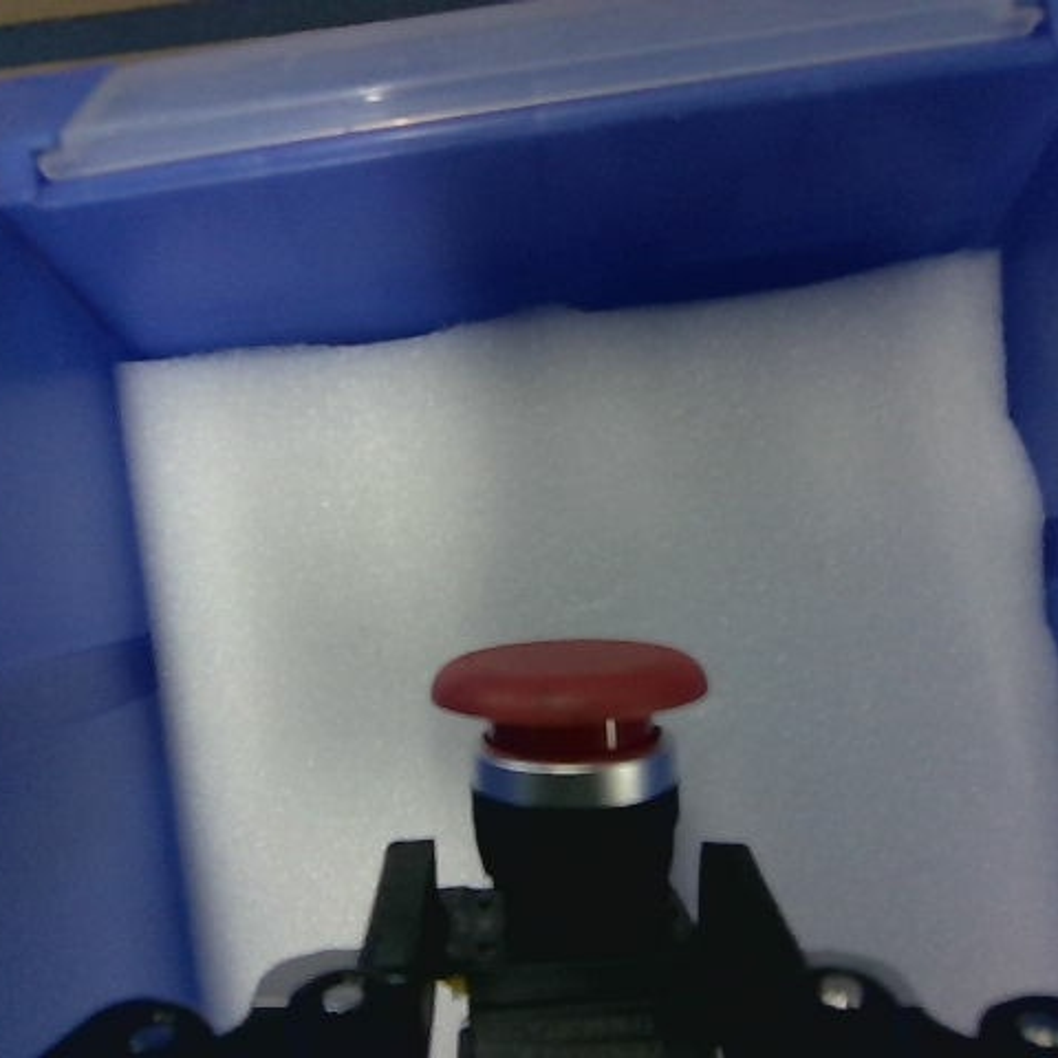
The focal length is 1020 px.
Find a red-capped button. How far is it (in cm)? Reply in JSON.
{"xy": [563, 699], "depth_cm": 12.5}
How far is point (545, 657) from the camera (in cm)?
13.8
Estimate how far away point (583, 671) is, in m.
0.13
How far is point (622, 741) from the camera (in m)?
0.13
